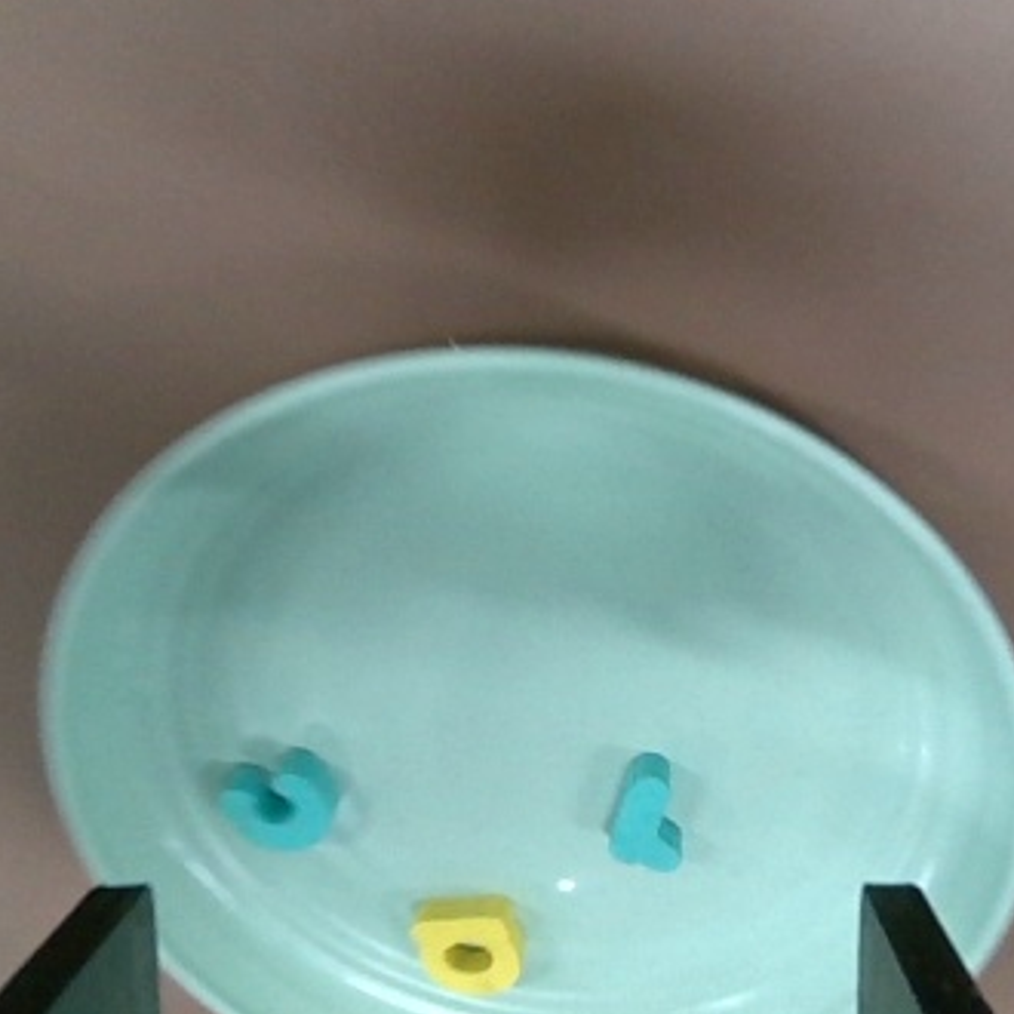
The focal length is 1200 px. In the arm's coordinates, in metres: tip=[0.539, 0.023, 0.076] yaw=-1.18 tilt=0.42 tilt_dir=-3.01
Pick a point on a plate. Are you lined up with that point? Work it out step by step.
Plate: at (493, 582)
Going straight down, the gripper lands at: (580, 572)
Offset right in the image ~ -0.017 m
Offset up in the image ~ -0.003 m
Image right, in the arm's axes = (cos(yaw), sin(yaw)) = (cos(-1.18), sin(-1.18)) = (0.381, -0.925)
Image up, in the arm's axes = (-sin(yaw), cos(yaw)) = (0.925, 0.381)
Move = offset right * image right + offset up * image up = -0.017 * (0.381, -0.925) + (-0.003) * (0.925, 0.381) = (-0.009, 0.015) m
Goal = tip + move = (0.539, 0.023) + (-0.009, 0.015) = (0.530, 0.038) m
Length of the move = sqrt((-0.009)**2 + 0.015**2) = 0.017 m
Lined up (within 0.02 m)? 0.017 < 0.02, so yes
